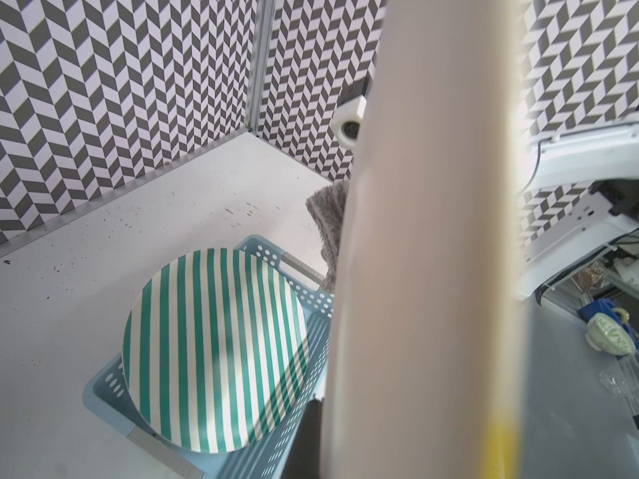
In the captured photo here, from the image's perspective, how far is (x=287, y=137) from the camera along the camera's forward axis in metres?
0.824

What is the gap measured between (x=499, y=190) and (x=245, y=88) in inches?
32.92

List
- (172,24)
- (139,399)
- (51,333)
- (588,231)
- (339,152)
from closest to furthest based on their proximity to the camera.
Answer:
(139,399) < (51,333) < (588,231) < (172,24) < (339,152)

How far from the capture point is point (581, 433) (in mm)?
515

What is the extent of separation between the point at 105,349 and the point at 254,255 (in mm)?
234

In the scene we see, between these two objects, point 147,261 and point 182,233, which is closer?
point 147,261

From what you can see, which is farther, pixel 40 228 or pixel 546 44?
pixel 546 44

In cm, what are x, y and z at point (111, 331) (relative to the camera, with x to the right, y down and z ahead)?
(-29.8, 12.4, 37.1)

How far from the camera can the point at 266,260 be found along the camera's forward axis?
0.462 m

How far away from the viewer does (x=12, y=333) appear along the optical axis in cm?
33.1

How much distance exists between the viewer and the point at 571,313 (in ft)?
2.471

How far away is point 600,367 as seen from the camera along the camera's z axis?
64.9 centimetres

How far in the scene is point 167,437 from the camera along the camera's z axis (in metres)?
0.276

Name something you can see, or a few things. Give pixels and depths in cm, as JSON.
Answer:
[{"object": "green-striped plate", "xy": [214, 348], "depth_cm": 33.9}]

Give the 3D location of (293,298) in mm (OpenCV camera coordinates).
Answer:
(-43, 93, 442)

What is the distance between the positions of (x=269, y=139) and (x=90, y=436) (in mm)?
759

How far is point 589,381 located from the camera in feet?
1.997

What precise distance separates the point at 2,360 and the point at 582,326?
46.04 inches
